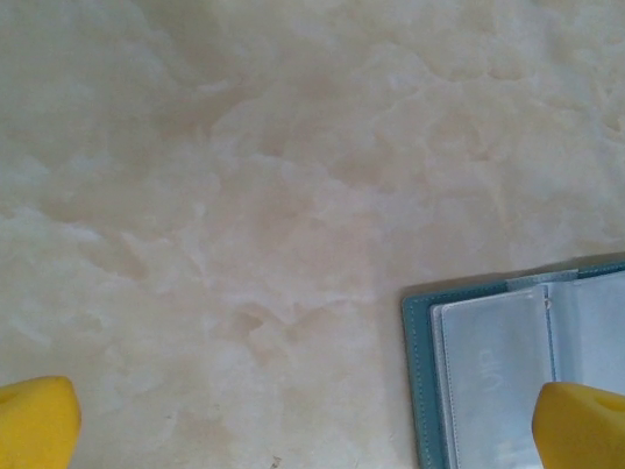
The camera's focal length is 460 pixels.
Please estimate how far the point at (27, 455) lies from the holder at (542, 361). Round it. Answer: About 0.23 m, straight-line.
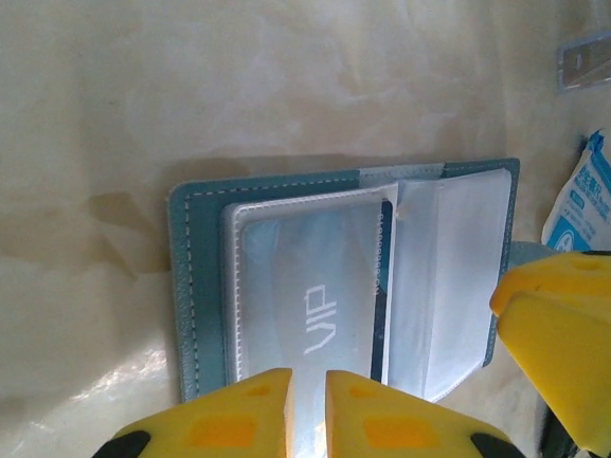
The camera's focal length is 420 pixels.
Please estimate how far the point at (248, 397) lies from the open holder at (198, 298). Round it. Answer: About 0.03 m, straight-line.
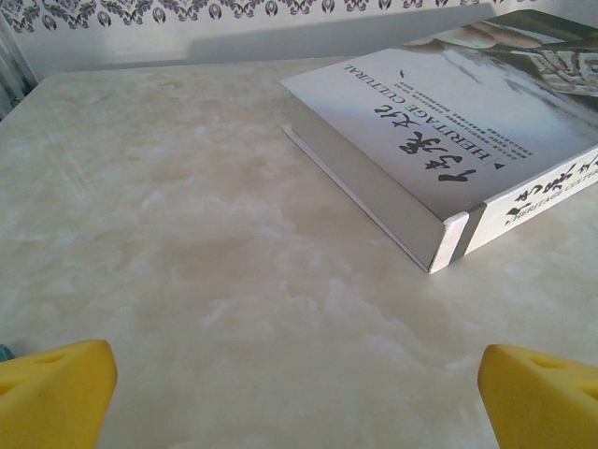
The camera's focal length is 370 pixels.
Please estimate how far the point at (242, 66) lies from the point at (481, 108). Round it. Answer: About 0.25 m, straight-line.
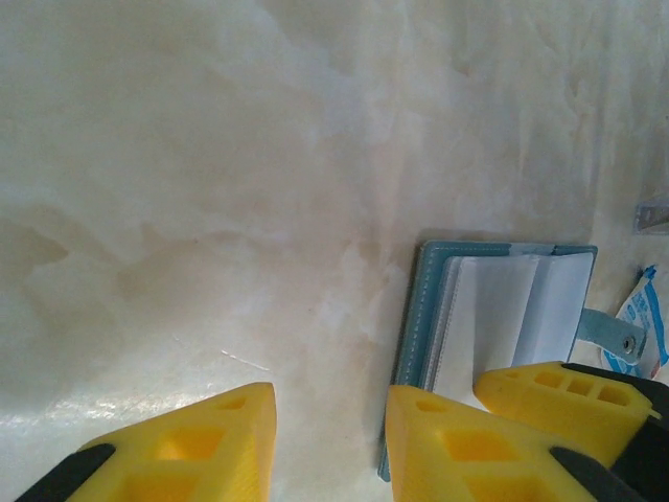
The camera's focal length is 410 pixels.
Please estimate how far the open card holder at (416, 314) lies from the point at (247, 197). Round it. Answer: About 0.08 m, straight-line.
